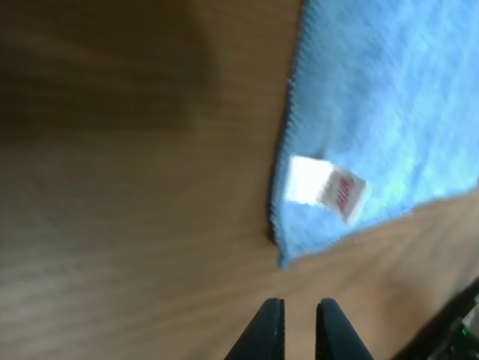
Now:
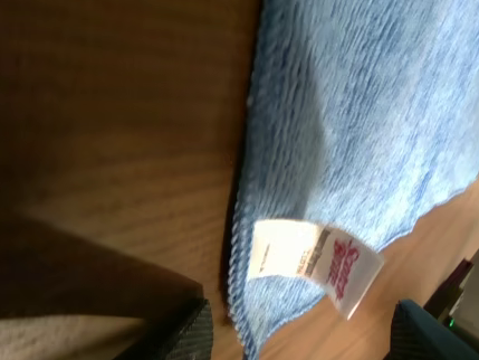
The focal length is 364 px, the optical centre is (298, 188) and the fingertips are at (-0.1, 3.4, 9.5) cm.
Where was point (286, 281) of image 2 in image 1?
[307, 214]
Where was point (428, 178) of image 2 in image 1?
[422, 168]
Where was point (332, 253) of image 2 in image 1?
[338, 184]
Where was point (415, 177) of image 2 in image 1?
[410, 163]
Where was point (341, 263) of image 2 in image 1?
[343, 190]
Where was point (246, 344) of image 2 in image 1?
[281, 249]
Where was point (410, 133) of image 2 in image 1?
[400, 124]
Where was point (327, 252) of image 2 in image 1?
[336, 184]
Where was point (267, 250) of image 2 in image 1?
[296, 178]
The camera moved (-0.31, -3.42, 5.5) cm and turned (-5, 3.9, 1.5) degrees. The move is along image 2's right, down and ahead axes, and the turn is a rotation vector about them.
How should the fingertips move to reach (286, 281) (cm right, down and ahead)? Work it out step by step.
Same point in image 1: (307, 214)
Lens distortion: small
Corrected for the turn = (307, 214) rotated by (5, -3.9, -1.5) degrees = (282, 182)
Disparity in y = 182 - 281 = -99 px
Pixels from centre = 182 - 188 = -6 px
Depth = (focal length · move down - pixels from centre · move ahead) / disparity = (364 · (-3.42) - (-6) · 5.5) / (-99) = (-1244.88 - (-33)) / (-99) = -1211.88 / (-99) = 12.2 cm
Right of the camera = (x - centre x) · depth / focal length = (286 - 298) · 12.2 / 364 = -0.4 cm
Down from the camera = (y - centre y) · depth / focal length = (281 - 188) · 12.2 / 364 = 3.1 cm
Offset = (right, down, depth) - fingertips = (-0.4, 3.1, 12.2) - (-0.1, 3.4, 9.5) = (-0.3, -0.3, 2.7) cm
Between the fingers? no
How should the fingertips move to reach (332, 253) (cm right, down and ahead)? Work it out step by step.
Same point in image 1: (338, 184)
Lens distortion: small
Corrected for the turn = (338, 184) rotated by (5, -3.9, -1.5) degrees = (313, 151)
Disparity in y = 151 - 253 = -102 px
Pixels from centre = 151 - 188 = -37 px
Depth = (focal length · move down - pixels from centre · move ahead) / disparity = (364 · (-3.42) - (-37) · 5.5) / (-102) = (-1244.88 - (-203.5)) / (-102) = -1041.38 / (-102) = 10.2 cm
Right of the camera = (x - centre x) · depth / focal length = (332 - 298) · 10.2 / 364 = 1.0 cm
Down from the camera = (y - centre y) · depth / focal length = (253 - 188) · 10.2 / 364 = 1.8 cm
Offset = (right, down, depth) - fingertips = (1.0, 1.8, 10.2) - (-0.1, 3.4, 9.5) = (1.1, -1.6, 0.7) cm
Between the fingers? maybe
